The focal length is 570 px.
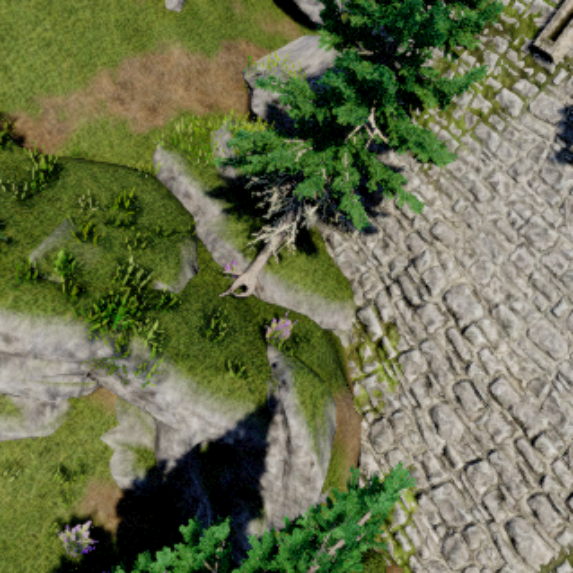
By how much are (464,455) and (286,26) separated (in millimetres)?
17784

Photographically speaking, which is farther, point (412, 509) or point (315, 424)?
point (412, 509)

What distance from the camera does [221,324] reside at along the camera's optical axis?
38.9 ft

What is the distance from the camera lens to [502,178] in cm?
1280

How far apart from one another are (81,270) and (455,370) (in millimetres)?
8185

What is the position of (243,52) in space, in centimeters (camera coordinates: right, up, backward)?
(-149, 835, -2004)

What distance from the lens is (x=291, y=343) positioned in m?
12.8

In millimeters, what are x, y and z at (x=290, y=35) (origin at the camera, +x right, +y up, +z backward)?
(189, 10140, -22484)

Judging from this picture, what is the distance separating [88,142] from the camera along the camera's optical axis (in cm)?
1530

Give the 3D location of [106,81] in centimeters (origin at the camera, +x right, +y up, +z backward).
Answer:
(-498, 577, -1602)

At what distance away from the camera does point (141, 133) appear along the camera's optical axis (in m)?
16.2

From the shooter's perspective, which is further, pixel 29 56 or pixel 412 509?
pixel 29 56

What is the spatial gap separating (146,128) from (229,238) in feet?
15.0

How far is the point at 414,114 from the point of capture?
15.0 metres

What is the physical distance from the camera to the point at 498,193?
12.8 m

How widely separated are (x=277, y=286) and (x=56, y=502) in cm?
648

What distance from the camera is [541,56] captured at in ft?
40.4

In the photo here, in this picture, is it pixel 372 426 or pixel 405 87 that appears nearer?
pixel 405 87

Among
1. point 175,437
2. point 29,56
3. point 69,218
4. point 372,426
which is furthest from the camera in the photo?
point 29,56

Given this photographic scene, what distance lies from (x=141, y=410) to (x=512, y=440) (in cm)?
756

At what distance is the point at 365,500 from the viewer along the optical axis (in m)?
5.30

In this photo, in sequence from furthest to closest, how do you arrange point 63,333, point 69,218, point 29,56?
1. point 29,56
2. point 69,218
3. point 63,333

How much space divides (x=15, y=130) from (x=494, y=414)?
13020mm
